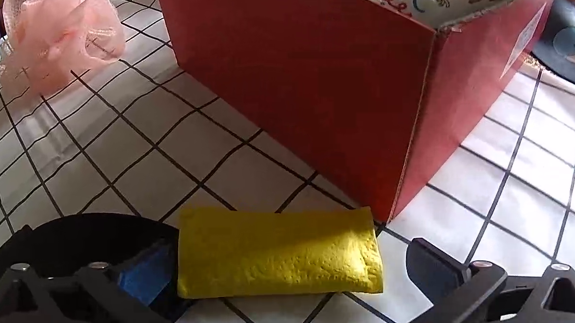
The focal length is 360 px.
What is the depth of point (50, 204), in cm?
19.4
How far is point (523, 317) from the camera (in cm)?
5.9
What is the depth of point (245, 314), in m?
0.150
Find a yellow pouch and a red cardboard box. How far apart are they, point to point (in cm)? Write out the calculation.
Yellow pouch: at (229, 253), depth ≈ 14.8 cm
Red cardboard box: at (371, 95), depth ≈ 12.9 cm
Offset in the image plane ≈ 8.4 cm
Depth offset = 14.8 - 12.9 = 1.9 cm
Distance = √(offset in the image plane² + depth offset²) = √(8.4² + 1.9²) = 8.6 cm
